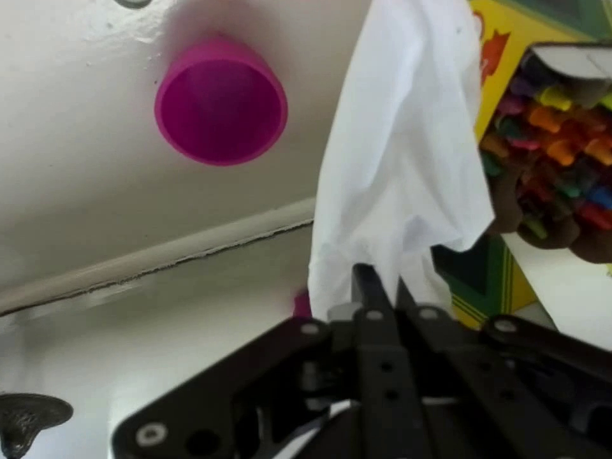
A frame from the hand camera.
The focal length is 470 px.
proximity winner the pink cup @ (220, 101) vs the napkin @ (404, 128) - The napkin.
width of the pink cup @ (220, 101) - 2 inches.
